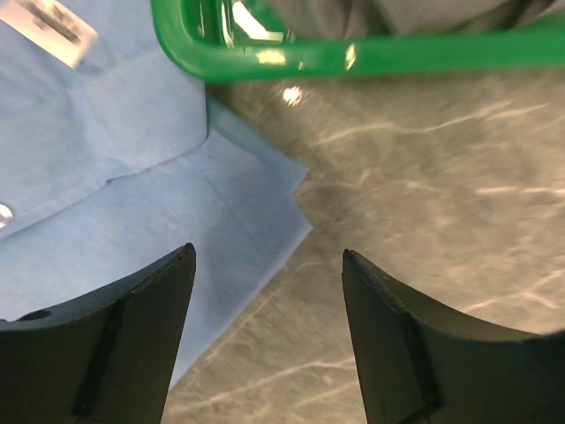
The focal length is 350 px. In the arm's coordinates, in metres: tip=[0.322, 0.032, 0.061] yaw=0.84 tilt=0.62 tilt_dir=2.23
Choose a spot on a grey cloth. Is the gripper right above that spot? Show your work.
Grey cloth: pixel (312, 18)
Going straight down, the gripper lands at: (262, 230)
Offset right in the image ≈ 0.022 m
Offset up in the image ≈ 0.099 m
Image right, in the arm's axes = (cos(yaw), sin(yaw)) = (cos(0.84), sin(0.84)) = (0.667, 0.745)
Image up, in the arm's axes = (-sin(yaw), cos(yaw)) = (-0.745, 0.667)
Move = offset right × image right + offset up × image up = 0.022 × (0.667, 0.745) + 0.099 × (-0.745, 0.667) = (-0.059, 0.082) m
Target = tip + move = (0.322, 0.032) + (-0.059, 0.082) = (0.263, 0.114) m
Length of the move = √((-0.059)² + 0.082²) = 0.101 m
Lined up (within 0.02 m)? 0.101 ≥ 0.02, so no
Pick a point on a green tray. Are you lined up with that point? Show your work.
Green tray: pixel (238, 52)
Going straight down, the gripper lands at: (262, 230)
Offset right in the image ≈ -0.011 m
Offset up in the image ≈ 0.078 m
Image right, in the arm's axes = (cos(yaw), sin(yaw)) = (cos(0.84), sin(0.84)) = (0.667, 0.745)
Image up, in the arm's axes = (-sin(yaw), cos(yaw)) = (-0.745, 0.667)
Move = offset right × image right + offset up × image up = -0.011 × (0.667, 0.745) + 0.078 × (-0.745, 0.667) = (-0.065, 0.044) m
Target = tip + move = (0.322, 0.032) + (-0.065, 0.044) = (0.257, 0.076) m
Length of the move = √((-0.065)² + 0.044²) = 0.078 m
Lined up (within 0.02 m)? 0.078 ≥ 0.02, so no
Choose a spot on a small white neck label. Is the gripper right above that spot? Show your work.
Small white neck label: pixel (44, 21)
Going straight down, the gripper lands at: (262, 230)
Offset right in the image ≈ -0.088 m
Offset up in the image ≈ 0.094 m
Image right, in the arm's axes = (cos(yaw), sin(yaw)) = (cos(0.84), sin(0.84)) = (0.667, 0.745)
Image up, in the arm's axes = (-sin(yaw), cos(yaw)) = (-0.745, 0.667)
Move = offset right × image right + offset up × image up = -0.088 × (0.667, 0.745) + 0.094 × (-0.745, 0.667) = (-0.129, -0.003) m
Target = tip + move = (0.322, 0.032) + (-0.129, -0.003) = (0.193, 0.029) m
Length of the move = √((-0.129)² + (-0.003)²) = 0.129 m
Lined up (within 0.02 m)? 0.129 ≥ 0.02, so no
